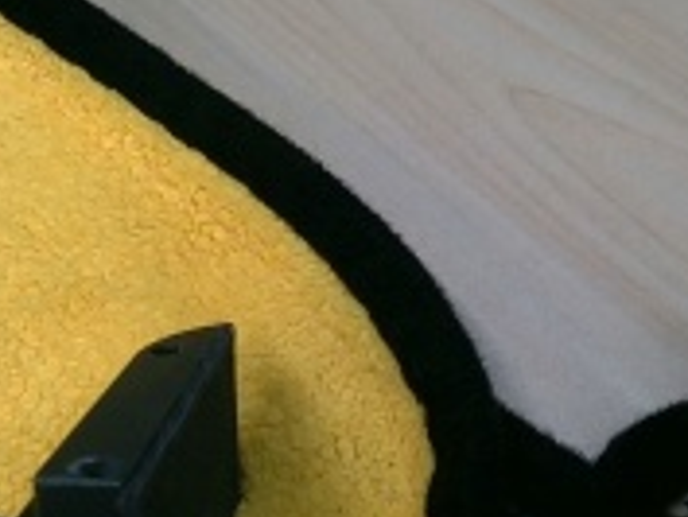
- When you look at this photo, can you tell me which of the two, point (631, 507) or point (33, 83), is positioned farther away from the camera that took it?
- point (33, 83)
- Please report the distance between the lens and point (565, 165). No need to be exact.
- 0.13 meters
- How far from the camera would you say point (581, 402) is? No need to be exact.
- 0.11 meters
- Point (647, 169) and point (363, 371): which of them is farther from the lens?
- point (647, 169)
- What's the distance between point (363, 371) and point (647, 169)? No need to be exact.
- 0.06 meters
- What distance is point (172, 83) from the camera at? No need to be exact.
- 0.14 meters
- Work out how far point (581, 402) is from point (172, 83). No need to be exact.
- 0.08 meters
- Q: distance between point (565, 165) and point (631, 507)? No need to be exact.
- 0.06 meters
